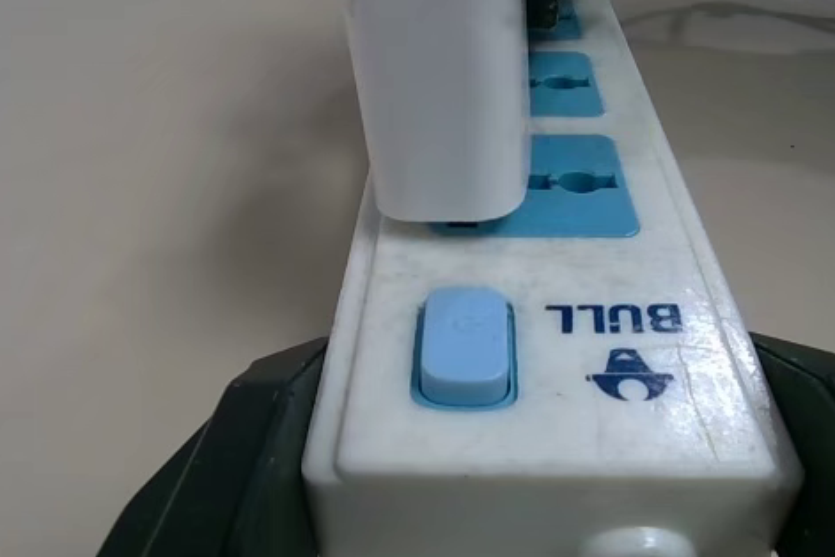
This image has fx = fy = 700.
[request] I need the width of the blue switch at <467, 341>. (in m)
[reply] 0.012 meters
